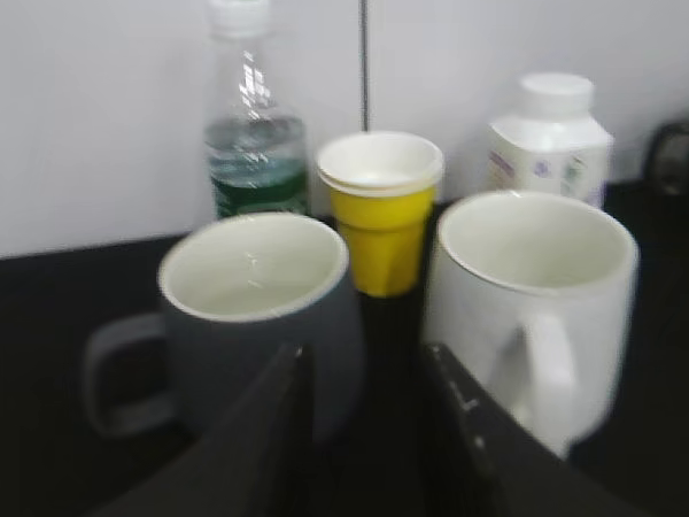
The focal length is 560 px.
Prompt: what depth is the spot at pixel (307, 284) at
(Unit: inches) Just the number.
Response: 10.5

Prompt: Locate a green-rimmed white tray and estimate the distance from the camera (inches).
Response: Not in the image.

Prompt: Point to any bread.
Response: Not found.

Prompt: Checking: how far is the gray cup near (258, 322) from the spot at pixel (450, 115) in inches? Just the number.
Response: 10.2

